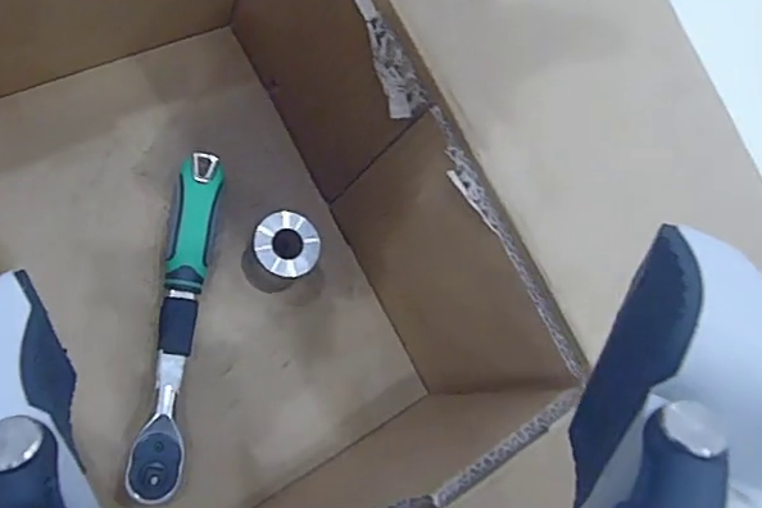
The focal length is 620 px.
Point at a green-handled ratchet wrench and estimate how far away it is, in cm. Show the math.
Pixel: (177, 329)
Opposite edges: (148, 505), (212, 154)
Size in pixels = √((212 - 148)² + (505 - 154)²) = 357 px
True size ≈ 19.4 cm
Depth = focal length × true size / size in pixels = 620 × 19.4 / 357 = 33.7 cm
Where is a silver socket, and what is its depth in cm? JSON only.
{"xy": [286, 246], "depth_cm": 36.2}
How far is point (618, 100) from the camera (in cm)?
28.1
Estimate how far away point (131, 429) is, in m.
0.35
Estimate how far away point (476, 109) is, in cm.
27.5
